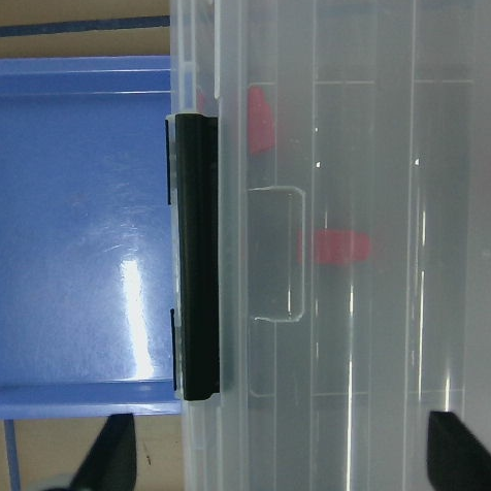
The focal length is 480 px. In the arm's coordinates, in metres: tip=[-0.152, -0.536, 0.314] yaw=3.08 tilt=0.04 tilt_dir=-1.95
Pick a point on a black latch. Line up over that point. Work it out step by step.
Black latch: pixel (193, 181)
Where the gripper would land: (256, 282)
Offset right in the image ≈ -0.043 m
Offset up in the image ≈ 0.087 m
Image right, in the arm's axes = (cos(yaw), sin(yaw)) = (cos(3.08), sin(3.08)) = (-0.998, 0.062)
Image up, in the arm's axes = (-sin(yaw), cos(yaw)) = (-0.062, -0.998)
Move = offset right × image right + offset up × image up = -0.043 × (-0.998, 0.062) + 0.087 × (-0.062, -0.998) = (0.038, -0.089) m
Target = tip + move = (-0.152, -0.536) + (0.038, -0.089) = (-0.114, -0.625) m
Length of the move = √(0.038² + (-0.089)²) = 0.097 m
Lined up already (within 0.02 m)? 0.097 ≥ 0.02, so no
